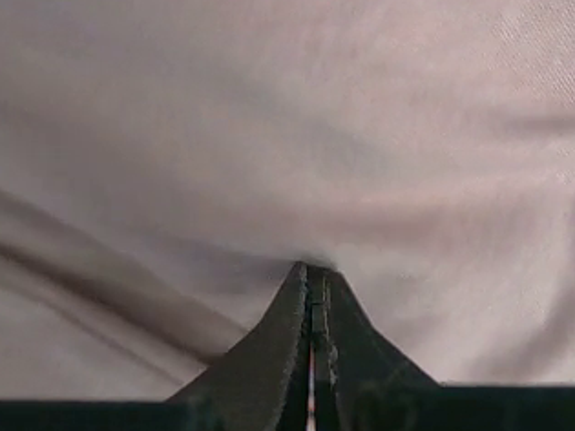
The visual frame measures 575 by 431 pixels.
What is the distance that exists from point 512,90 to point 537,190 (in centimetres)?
2.5

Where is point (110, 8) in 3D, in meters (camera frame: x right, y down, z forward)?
(-0.030, -0.036, 0.124)

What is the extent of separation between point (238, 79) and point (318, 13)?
19 mm

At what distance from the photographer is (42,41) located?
125 mm

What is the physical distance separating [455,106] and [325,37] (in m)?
0.030

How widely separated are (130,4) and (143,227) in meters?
0.044

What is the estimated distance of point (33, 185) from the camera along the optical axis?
0.455ft

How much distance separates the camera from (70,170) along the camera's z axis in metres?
0.138

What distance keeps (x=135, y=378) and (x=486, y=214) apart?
0.276ft

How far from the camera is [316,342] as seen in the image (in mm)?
108

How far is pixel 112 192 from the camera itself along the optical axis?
0.461ft

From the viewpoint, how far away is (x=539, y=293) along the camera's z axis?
16.0 cm

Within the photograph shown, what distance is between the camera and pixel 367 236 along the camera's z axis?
15.2 centimetres

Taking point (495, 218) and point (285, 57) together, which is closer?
point (285, 57)

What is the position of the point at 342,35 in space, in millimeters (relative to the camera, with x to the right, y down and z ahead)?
(10, -34, 133)

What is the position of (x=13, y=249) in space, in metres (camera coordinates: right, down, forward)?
(-0.055, 0.007, 0.147)

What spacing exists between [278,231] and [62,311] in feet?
0.157

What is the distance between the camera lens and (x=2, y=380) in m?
0.156

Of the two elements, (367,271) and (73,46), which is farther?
(367,271)

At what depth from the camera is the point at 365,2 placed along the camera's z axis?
131mm
